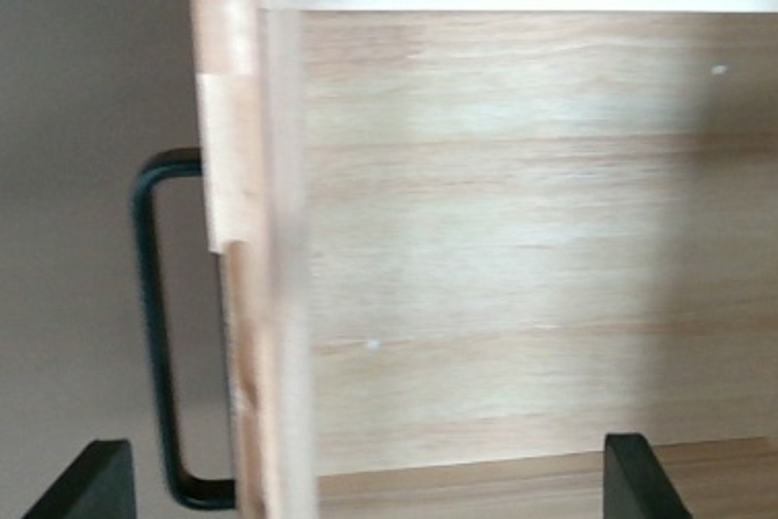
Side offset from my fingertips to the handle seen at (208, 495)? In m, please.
0.081m left
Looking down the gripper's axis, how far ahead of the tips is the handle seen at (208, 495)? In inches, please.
6.5in
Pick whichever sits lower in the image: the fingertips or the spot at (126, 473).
the spot at (126, 473)
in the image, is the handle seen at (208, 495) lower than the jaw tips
yes
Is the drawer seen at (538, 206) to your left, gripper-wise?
no
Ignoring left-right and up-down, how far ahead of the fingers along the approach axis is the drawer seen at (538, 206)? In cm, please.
21.8cm
